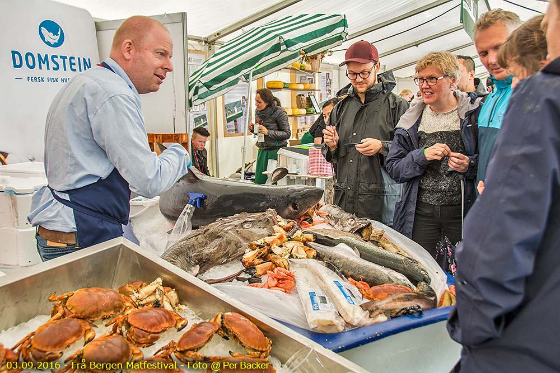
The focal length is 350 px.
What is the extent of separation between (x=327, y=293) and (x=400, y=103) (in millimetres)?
2142

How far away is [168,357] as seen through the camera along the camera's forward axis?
2.80ft

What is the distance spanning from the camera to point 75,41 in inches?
143

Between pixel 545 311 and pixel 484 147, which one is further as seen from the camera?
pixel 484 147

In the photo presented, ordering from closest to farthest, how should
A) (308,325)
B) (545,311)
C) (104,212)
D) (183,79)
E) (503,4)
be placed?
(545,311), (308,325), (104,212), (183,79), (503,4)

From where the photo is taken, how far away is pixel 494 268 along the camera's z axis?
72 cm

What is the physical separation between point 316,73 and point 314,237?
9196mm

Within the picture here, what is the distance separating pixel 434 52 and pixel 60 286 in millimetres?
2546

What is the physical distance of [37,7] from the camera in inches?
130

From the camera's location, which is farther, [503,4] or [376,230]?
[503,4]

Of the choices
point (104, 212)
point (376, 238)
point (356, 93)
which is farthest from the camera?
point (356, 93)

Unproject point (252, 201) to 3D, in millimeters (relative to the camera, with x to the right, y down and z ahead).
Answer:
(-195, 109, 2506)

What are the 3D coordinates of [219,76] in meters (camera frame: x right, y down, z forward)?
(-0.73, -1.31, 4.16)

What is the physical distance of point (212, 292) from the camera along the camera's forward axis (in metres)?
1.08

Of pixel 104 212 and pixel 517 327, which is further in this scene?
pixel 104 212

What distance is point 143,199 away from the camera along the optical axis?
9.89 ft

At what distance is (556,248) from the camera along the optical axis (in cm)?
71

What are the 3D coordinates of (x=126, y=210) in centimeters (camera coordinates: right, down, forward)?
(-82, 13, 186)

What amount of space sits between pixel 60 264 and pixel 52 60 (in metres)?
3.15

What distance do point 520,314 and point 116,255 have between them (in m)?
1.33

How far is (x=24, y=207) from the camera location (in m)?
2.56

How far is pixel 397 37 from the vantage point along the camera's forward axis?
9.35m

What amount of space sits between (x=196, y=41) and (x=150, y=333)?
690cm
